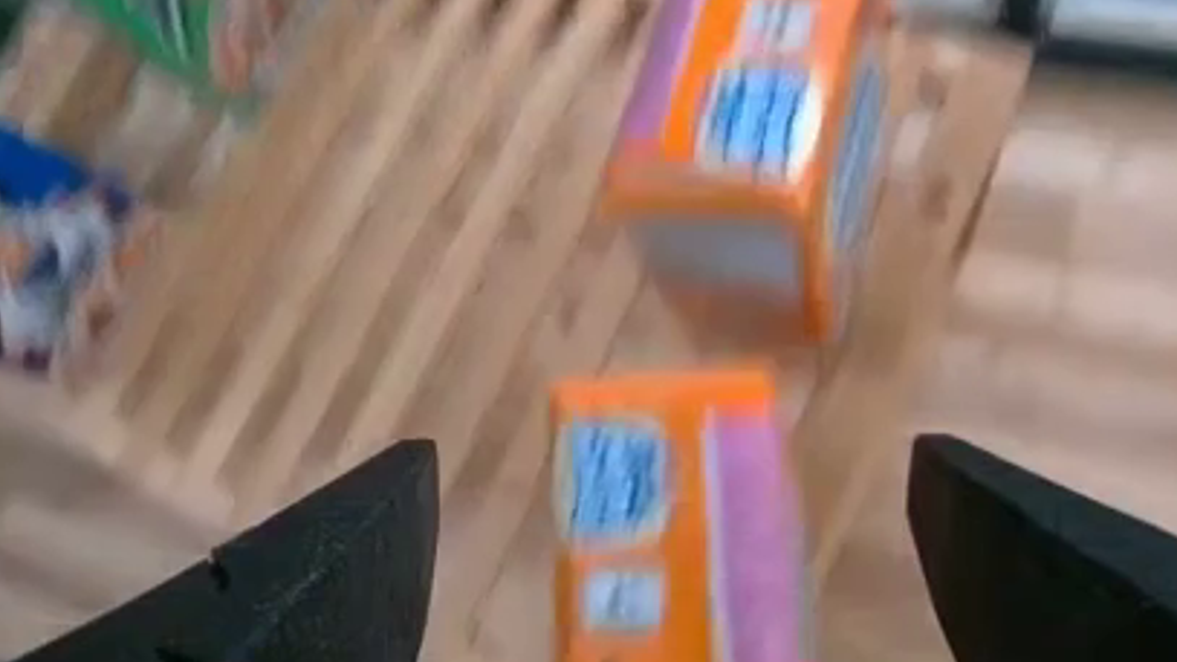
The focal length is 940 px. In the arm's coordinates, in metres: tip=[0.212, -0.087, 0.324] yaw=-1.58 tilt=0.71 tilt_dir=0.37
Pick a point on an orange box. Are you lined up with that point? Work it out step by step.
Orange box: pixel (678, 582)
Where the gripper would land, going straight down: (755, 510)
Offset right in the picture ≈ -0.013 m
Offset up in the picture ≈ -0.012 m
Picture right, in the arm's axes = (cos(yaw), sin(yaw)) = (cos(-1.58), sin(-1.58)) = (-0.009, -1.000)
Picture up, in the arm's axes = (-sin(yaw), cos(yaw)) = (1.000, -0.009)
Move = offset right * picture right + offset up * picture up = -0.013 * (-0.009, -1.000) + (-0.012) * (1.000, -0.009) = (-0.012, 0.013) m
Target = tip + move = (0.212, -0.087) + (-0.012, 0.013) = (0.200, -0.074) m
Distance to move = sqrt((-0.012)^2 + 0.013^2) = 0.018 m
Lined up (within 0.02 m)? 0.018 < 0.02, so yes
